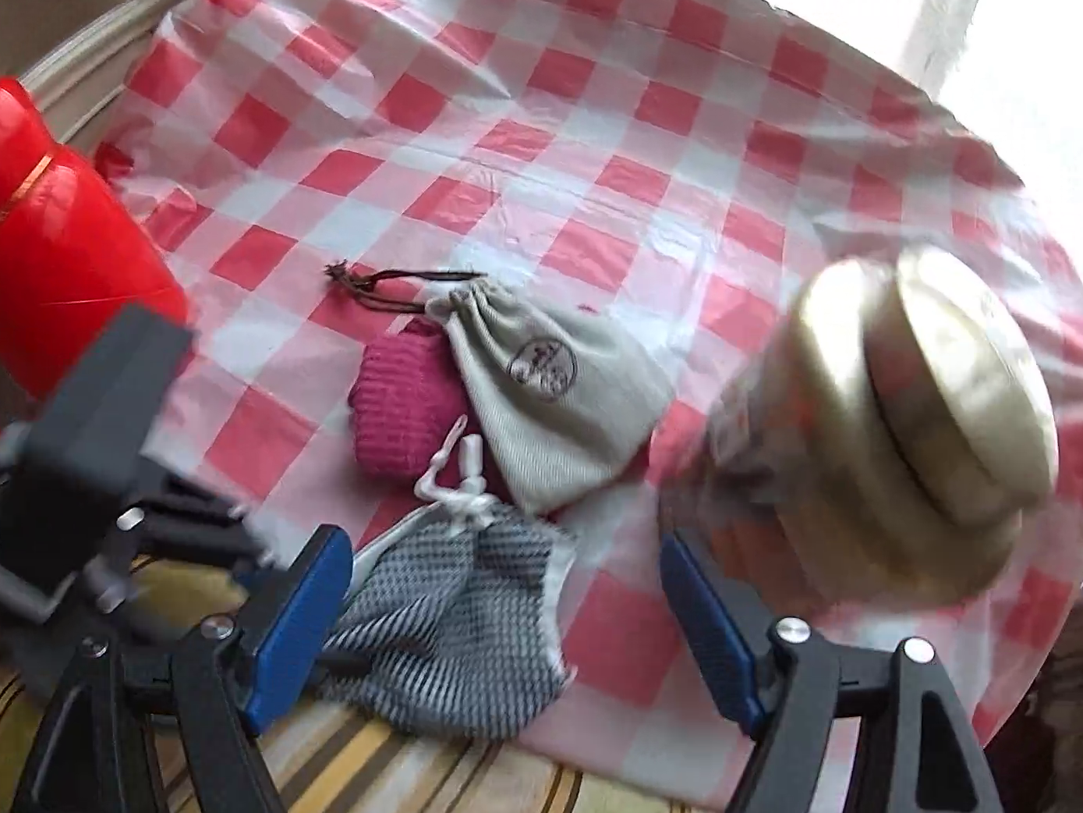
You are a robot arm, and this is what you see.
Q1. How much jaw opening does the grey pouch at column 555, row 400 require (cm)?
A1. Roughly 9.2 cm.

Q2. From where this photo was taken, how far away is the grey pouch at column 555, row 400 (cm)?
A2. It's 22.7 cm away.

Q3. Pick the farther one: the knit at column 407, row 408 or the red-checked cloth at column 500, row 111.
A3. I'd go with the red-checked cloth.

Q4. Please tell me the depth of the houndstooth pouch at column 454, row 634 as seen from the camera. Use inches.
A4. The camera is 7.6 in from the houndstooth pouch at column 454, row 634.

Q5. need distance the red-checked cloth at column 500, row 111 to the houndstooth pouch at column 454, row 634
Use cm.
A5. Close to 44.5 cm.

